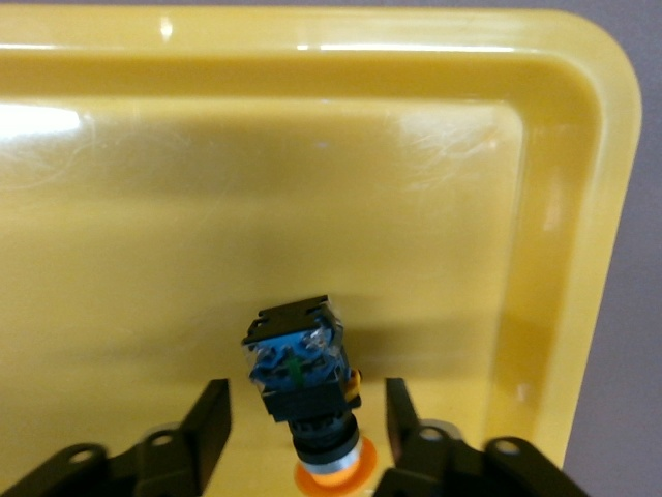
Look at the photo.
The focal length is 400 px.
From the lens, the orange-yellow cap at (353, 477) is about 16.8 centimetres away.
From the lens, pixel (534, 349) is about 15.9 centimetres away.
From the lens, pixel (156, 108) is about 15.3 centimetres away.
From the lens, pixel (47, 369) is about 18.8 centimetres away.
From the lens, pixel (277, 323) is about 16.0 centimetres away.
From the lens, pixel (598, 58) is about 12.1 centimetres away.
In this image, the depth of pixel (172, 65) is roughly 13.3 centimetres.
